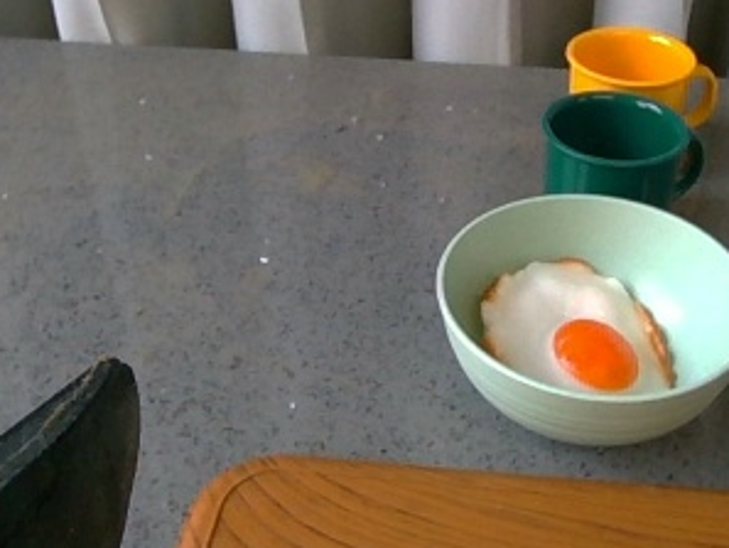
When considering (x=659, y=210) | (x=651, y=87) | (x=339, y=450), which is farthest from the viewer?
(x=651, y=87)

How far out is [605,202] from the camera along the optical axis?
444 millimetres

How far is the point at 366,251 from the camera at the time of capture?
0.514m

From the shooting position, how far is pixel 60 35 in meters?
0.760

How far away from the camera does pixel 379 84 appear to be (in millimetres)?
669

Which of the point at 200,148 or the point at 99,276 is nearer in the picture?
the point at 99,276

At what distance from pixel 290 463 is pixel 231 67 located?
0.386 m

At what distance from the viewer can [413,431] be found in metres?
0.412

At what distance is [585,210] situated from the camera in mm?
447

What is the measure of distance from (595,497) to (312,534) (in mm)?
105

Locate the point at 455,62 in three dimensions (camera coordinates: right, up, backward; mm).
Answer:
(66, 152, -693)

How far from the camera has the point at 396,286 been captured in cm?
48.9

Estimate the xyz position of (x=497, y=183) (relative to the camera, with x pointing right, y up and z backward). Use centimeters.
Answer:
(7.7, 5.3, -56.4)

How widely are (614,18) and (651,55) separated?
9.3cm

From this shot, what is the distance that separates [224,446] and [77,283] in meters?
0.140

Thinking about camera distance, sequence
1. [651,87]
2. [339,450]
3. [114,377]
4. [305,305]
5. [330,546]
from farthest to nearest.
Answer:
[651,87]
[305,305]
[339,450]
[330,546]
[114,377]

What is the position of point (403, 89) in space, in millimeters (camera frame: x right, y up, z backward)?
(27, 127, -664)

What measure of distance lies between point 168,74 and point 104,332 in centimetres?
27.7

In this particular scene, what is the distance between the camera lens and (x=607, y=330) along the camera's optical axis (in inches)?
16.40

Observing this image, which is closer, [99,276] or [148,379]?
[148,379]

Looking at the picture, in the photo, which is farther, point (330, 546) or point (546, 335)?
point (546, 335)

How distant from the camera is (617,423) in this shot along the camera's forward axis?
0.352 meters

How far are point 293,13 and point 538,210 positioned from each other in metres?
0.306
